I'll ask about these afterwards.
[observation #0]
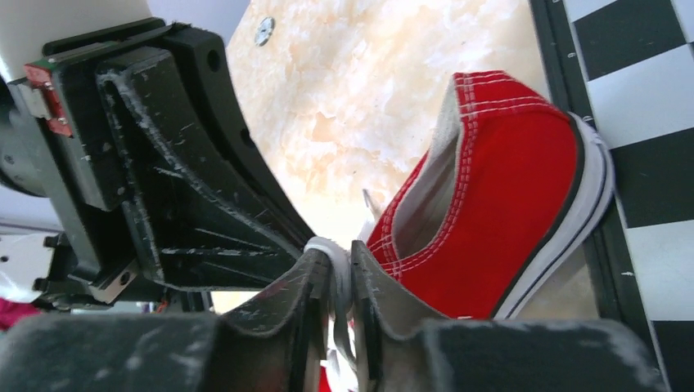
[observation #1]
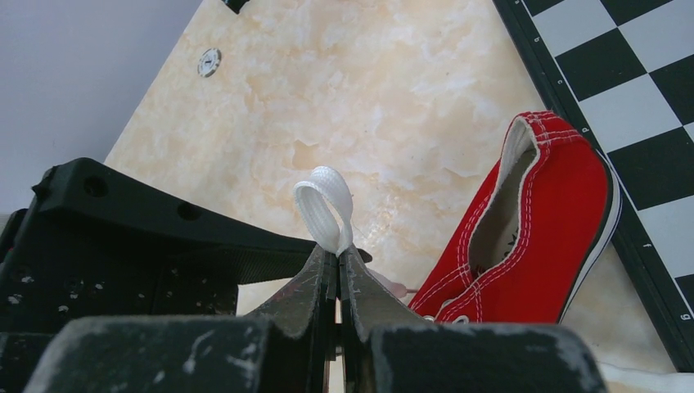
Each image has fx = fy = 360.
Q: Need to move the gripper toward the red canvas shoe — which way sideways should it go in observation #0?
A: right
